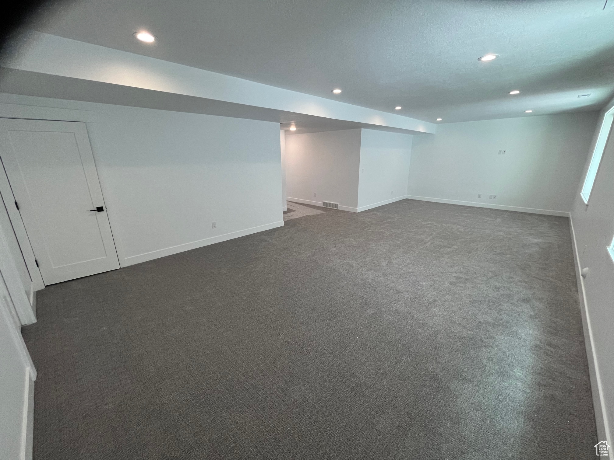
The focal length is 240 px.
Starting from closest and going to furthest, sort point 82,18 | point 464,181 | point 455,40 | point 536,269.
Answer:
point 82,18
point 455,40
point 536,269
point 464,181

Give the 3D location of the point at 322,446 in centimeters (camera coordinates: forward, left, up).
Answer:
(138, -9, -122)

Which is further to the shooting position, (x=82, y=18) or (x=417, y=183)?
(x=417, y=183)

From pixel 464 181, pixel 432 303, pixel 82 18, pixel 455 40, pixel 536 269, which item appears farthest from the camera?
pixel 464 181

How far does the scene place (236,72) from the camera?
9.42 feet

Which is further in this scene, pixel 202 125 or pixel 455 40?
pixel 202 125

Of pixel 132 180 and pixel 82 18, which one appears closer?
pixel 82 18

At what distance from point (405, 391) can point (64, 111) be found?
180 inches

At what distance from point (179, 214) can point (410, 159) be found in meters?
7.77

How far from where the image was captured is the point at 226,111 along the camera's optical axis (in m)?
3.74

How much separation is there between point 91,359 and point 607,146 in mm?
6759

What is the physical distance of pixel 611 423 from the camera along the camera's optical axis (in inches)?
51.4

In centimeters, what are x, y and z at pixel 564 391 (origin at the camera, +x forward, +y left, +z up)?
(168, -178, -112)

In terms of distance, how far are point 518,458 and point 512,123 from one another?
8.00m

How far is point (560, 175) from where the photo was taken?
20.4 feet

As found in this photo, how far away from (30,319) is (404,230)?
5.69 metres

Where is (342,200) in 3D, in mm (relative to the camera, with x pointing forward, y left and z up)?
(7078, -1039, 853)

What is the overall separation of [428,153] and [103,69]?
8.52m

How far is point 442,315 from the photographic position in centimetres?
251

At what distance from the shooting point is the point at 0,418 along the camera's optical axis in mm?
1188

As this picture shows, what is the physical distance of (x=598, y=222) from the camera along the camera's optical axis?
274 centimetres

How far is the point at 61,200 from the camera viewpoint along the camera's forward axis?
3.09 m

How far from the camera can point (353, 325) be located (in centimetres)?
236
